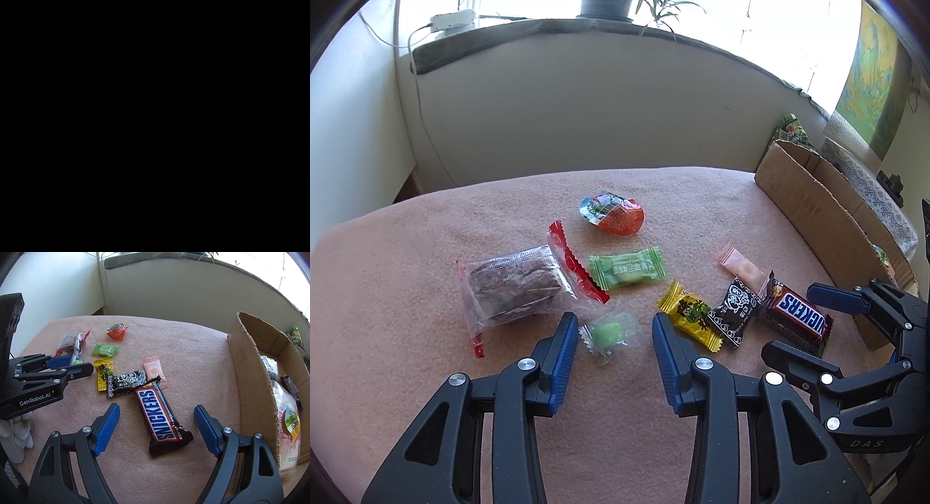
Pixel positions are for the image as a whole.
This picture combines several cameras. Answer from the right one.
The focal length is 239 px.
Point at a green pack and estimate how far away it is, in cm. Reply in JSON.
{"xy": [790, 130], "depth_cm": 60.3}
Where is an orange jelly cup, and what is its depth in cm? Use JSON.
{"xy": [614, 215], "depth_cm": 16.2}
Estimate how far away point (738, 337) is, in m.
0.126
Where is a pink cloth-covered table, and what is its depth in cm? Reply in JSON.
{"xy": [426, 240], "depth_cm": 14.3}
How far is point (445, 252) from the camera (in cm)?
14.0
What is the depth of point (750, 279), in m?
0.155
